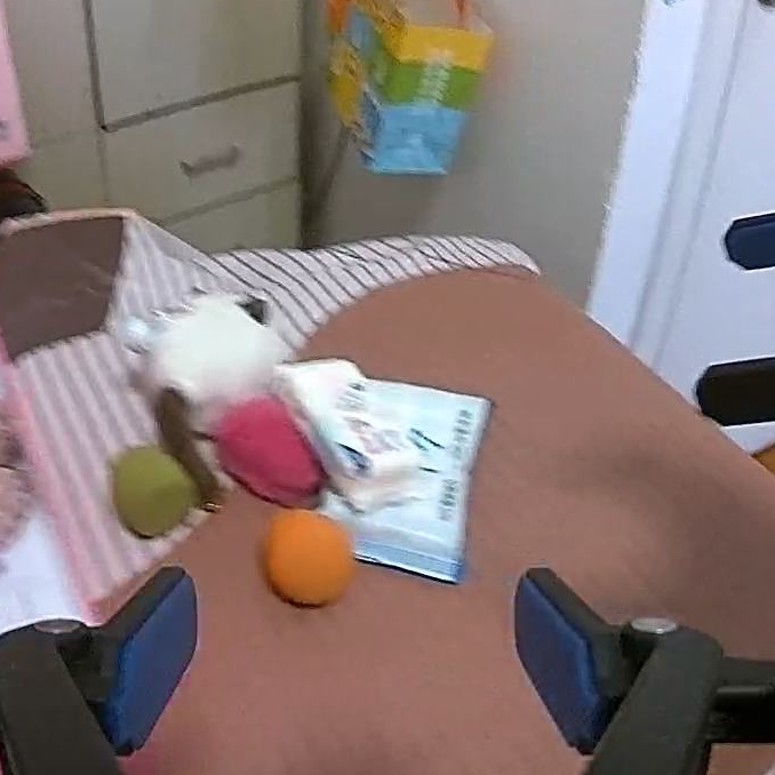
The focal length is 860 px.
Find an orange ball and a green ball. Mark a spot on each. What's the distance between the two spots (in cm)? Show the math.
Orange ball: pixel (308, 556), depth ~ 37.3 cm
Green ball: pixel (151, 487), depth ~ 39.4 cm
Gap in the image plane ~ 8.0 cm
Depth gap = 39.4 - 37.3 = 2.1 cm
Total distance = sqrt(gap in the image plane**2 + depth gap**2) = sqrt(8.0**2 + 2.1**2) = 8.3 cm
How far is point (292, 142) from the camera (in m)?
1.38
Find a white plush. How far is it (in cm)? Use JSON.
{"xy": [212, 344], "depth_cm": 43.8}
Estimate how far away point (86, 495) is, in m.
0.43
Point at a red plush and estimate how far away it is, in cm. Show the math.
Location: (268, 449)
Edge pixels: (230, 477), (307, 436)
Span in pixels = sqrt((307 - 230)**2 + (477 - 436)**2) = 87 px
True span ~ 4.5 cm
Depth = focal length * true span / span in pixels = 860 * 4.5 / 87 = 44.5 cm
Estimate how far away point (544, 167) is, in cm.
91.9
